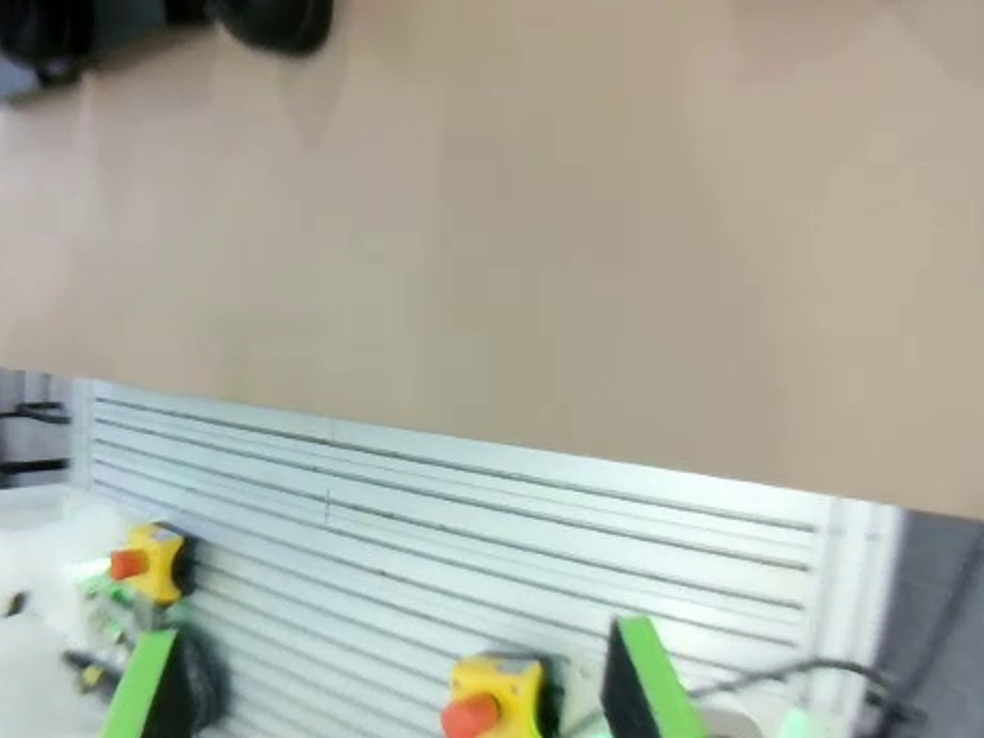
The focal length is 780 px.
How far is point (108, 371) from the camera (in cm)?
79.8
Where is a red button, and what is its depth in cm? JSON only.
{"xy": [467, 715], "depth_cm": 59.1}
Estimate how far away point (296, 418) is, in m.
0.82
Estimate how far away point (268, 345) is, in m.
0.64
